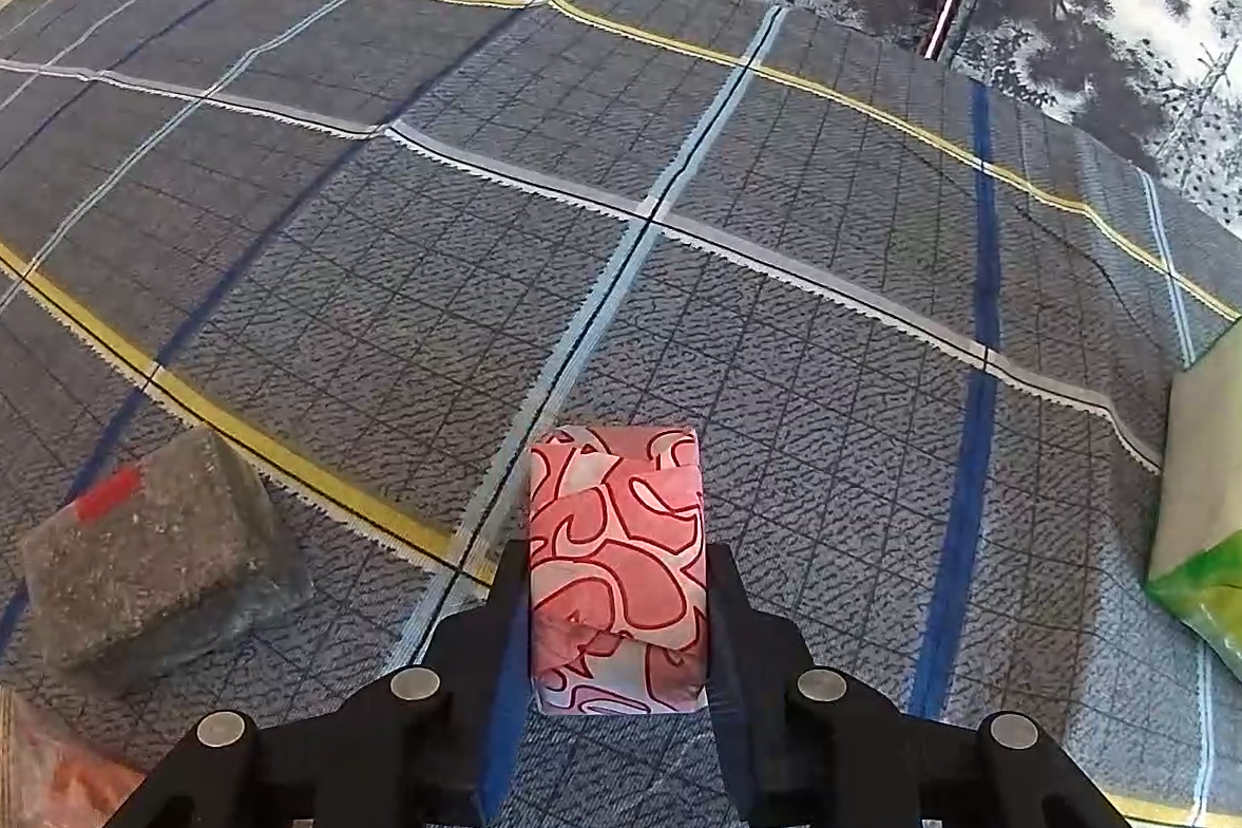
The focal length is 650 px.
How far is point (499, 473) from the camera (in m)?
0.140
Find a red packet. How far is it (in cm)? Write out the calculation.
Location: (613, 494)
Edges: (530, 571), (704, 568)
Size in pixels = √((704 - 530)² + (571 - 568)²) = 174 px
Physical size ≈ 2.9 cm
Distance = focal length · physical size / size in pixels = 650 · 2.9 / 174 = 10.8 cm
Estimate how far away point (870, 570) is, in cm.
13.2
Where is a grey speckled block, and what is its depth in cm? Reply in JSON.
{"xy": [174, 556], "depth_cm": 9.9}
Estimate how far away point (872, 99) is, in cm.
23.3
